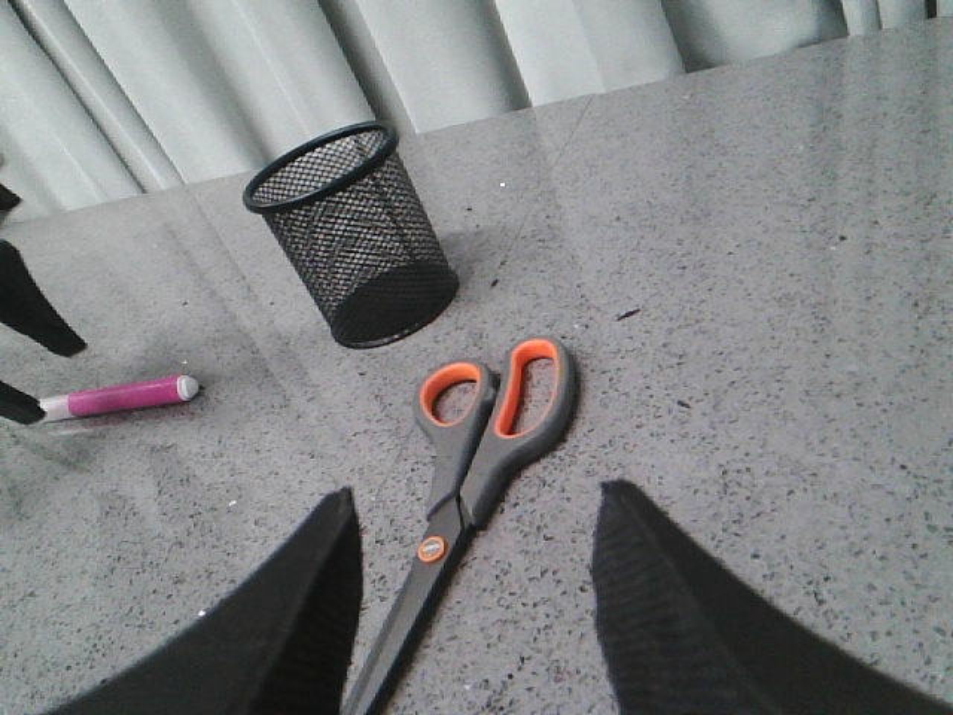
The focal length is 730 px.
[INFO] the pen at pixel (121,396) left or right of hand: Left.
[INFO] fingertip plane to the bin at pixel (355,240): 28 centimetres.
[INFO] the scissors at pixel (492,419) distance from lens: 31 centimetres.
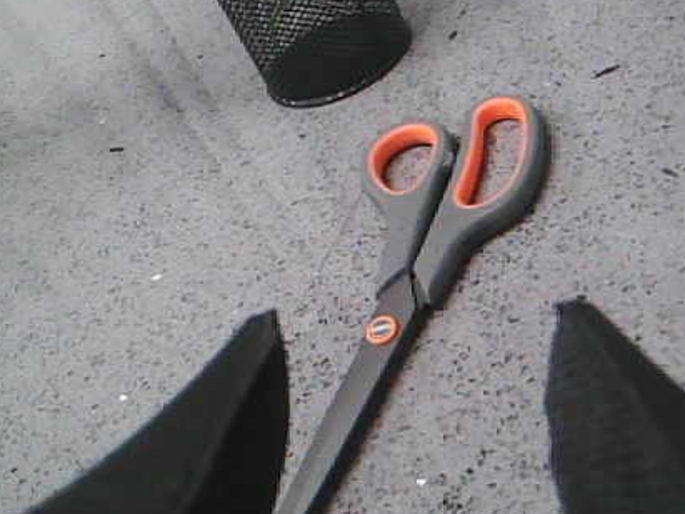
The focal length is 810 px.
[INFO] fingertip plane to the scissors at pixel (427,247): 16 centimetres.
